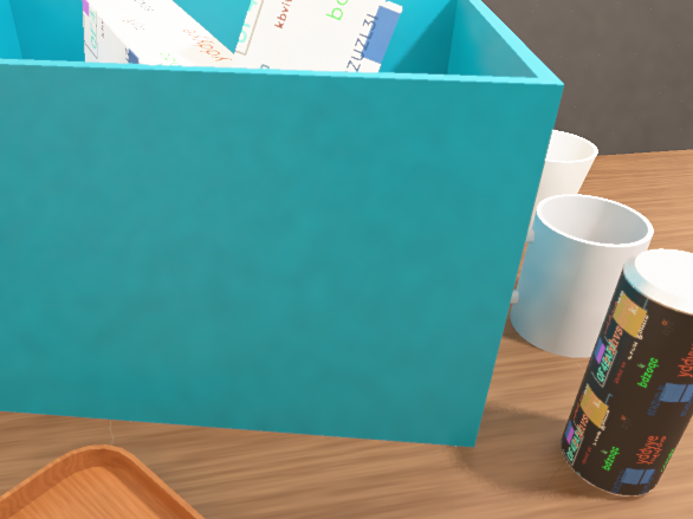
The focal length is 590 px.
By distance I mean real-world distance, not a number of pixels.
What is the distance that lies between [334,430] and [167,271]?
14.3cm

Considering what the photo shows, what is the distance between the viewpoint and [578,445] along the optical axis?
341 millimetres

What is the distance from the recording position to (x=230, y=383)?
1.119 ft

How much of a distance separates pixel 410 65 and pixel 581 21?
66.5 centimetres

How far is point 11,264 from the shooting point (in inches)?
11.78

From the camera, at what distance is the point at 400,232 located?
0.283 meters

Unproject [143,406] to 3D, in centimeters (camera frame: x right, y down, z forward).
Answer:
(-12.4, 9.0, 35.4)

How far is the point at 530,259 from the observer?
16.96 inches

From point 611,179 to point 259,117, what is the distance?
0.570m

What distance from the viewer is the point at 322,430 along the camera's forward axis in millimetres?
360

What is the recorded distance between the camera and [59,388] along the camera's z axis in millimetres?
348

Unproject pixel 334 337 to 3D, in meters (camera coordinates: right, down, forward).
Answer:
(-0.007, 0.042, 0.320)

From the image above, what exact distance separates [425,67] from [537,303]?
21.0 cm

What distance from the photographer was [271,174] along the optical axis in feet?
0.879

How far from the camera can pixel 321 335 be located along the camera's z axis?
31.9cm

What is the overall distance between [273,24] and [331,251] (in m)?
0.135

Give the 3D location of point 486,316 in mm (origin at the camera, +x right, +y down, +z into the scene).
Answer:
(72, 29, 309)

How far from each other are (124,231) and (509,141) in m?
0.186
